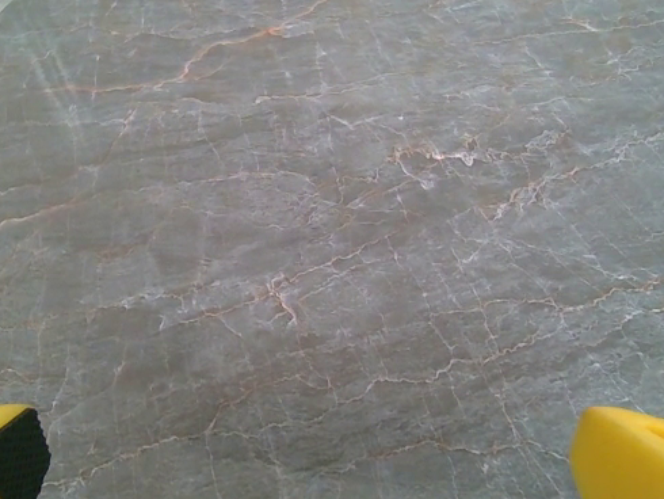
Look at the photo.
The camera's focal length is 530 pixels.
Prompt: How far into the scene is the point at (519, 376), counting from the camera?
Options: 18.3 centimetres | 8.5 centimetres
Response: 18.3 centimetres

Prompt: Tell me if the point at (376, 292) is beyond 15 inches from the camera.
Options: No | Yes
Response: No

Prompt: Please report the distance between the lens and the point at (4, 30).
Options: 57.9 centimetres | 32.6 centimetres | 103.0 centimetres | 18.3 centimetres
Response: 32.6 centimetres

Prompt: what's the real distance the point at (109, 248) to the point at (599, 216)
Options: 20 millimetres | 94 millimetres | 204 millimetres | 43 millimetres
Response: 204 millimetres

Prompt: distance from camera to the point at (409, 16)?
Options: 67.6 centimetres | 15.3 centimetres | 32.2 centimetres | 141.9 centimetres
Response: 32.2 centimetres

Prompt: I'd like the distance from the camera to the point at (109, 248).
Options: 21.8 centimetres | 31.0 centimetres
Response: 21.8 centimetres

